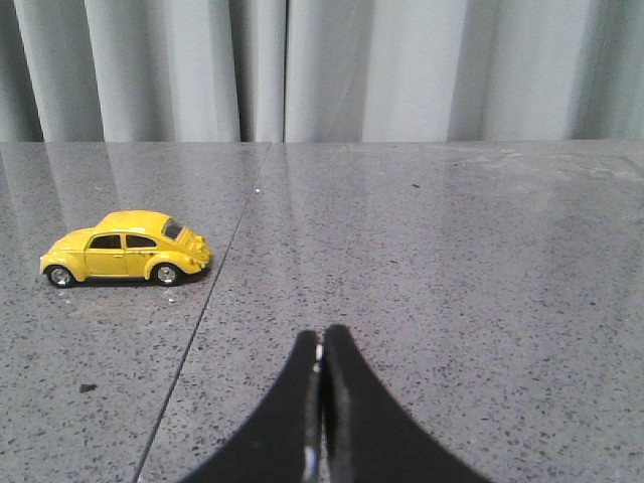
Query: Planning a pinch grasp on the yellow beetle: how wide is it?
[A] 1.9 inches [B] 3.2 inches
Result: A
